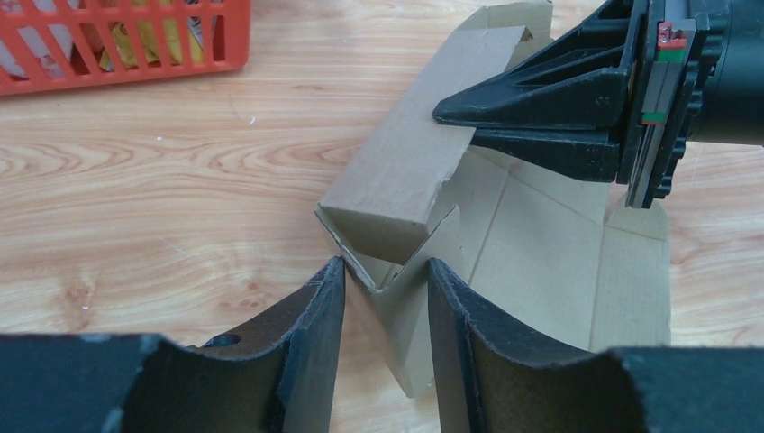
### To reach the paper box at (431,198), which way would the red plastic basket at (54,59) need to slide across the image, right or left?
Right.

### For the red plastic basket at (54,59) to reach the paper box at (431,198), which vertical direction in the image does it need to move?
Down.

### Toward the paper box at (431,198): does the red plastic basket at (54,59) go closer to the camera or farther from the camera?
Closer.

